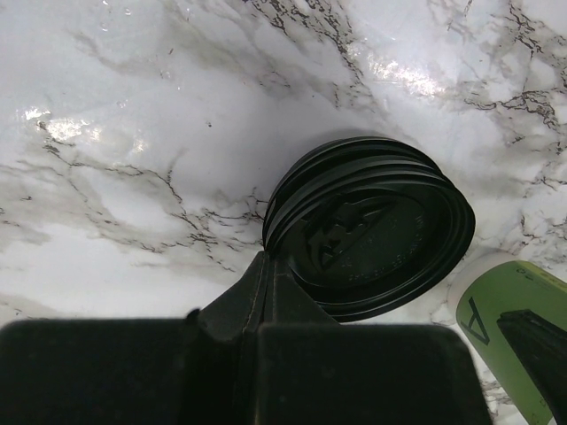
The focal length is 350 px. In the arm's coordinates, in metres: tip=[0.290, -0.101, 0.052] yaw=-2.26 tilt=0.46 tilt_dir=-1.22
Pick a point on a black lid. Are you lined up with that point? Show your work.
Black lid: at (368, 225)
Going straight down, the gripper lands at: (255, 218)
Offset right in the image ≈ 0.046 m
Offset up in the image ≈ 0.011 m (measured parallel to the ground, though from here the point appears below the landing spot)
Image right, in the arm's axes = (cos(yaw), sin(yaw)) = (cos(-2.26), sin(-2.26)) = (-0.636, -0.772)
Image up, in the arm's axes = (-sin(yaw), cos(yaw)) = (0.772, -0.636)
Move = offset right × image right + offset up × image up = 0.046 × (-0.636, -0.772) + 0.011 × (0.772, -0.636) = (-0.021, -0.043) m
Goal = tip + move = (0.290, -0.101) + (-0.021, -0.043) = (0.269, -0.144) m
Distance to move = √((-0.021)² + (-0.043)²) = 0.048 m
Lined up (within 0.02 m)? 0.048 ≥ 0.02, so no
